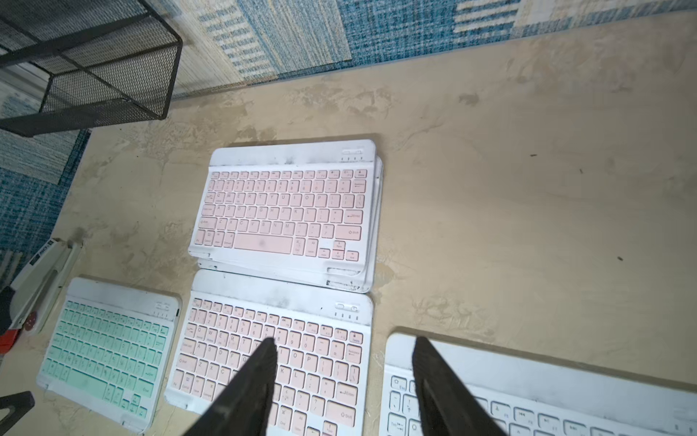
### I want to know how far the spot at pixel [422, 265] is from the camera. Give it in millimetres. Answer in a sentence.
The camera sees the spot at pixel [422, 265] at a depth of 261 mm.

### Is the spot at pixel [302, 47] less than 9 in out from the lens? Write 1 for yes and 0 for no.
0

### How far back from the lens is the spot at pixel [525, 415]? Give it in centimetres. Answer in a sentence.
The spot at pixel [525, 415] sits 20.6 cm from the camera.

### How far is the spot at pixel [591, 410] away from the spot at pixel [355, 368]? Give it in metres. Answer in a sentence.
distance from the spot at pixel [591, 410] to the spot at pixel [355, 368] is roughly 0.195 m

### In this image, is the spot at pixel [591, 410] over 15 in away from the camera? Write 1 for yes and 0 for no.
0

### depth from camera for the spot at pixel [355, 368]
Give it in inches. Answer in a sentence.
In camera coordinates, the spot at pixel [355, 368] has a depth of 9.9 in.

